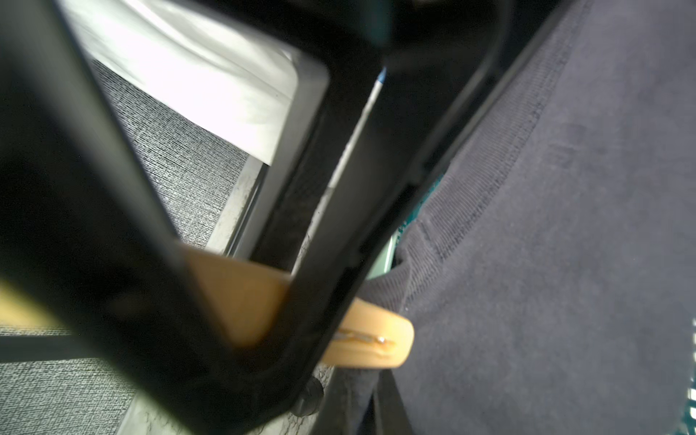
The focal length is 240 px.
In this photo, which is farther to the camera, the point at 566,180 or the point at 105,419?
the point at 105,419

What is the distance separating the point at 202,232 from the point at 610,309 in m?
0.65

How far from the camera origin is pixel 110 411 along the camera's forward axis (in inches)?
18.57

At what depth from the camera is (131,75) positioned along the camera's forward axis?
0.948ft

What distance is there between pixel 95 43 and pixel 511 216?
1.381ft

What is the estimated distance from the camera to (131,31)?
0.27 meters

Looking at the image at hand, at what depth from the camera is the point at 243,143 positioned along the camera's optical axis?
38.0cm

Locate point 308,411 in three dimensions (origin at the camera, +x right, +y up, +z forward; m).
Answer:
(-0.046, -0.173, 0.236)

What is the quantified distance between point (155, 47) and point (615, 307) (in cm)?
44.4

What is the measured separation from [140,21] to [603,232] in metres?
0.43

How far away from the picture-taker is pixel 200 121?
0.35 metres

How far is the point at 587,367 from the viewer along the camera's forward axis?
0.08 m

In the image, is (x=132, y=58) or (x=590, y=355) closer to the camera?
(x=590, y=355)

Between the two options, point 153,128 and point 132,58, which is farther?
point 153,128

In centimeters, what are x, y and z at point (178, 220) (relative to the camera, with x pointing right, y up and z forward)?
(-40.0, 0.3, 54.8)

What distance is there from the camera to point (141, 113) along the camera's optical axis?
46.1cm

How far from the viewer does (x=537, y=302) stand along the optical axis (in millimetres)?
93
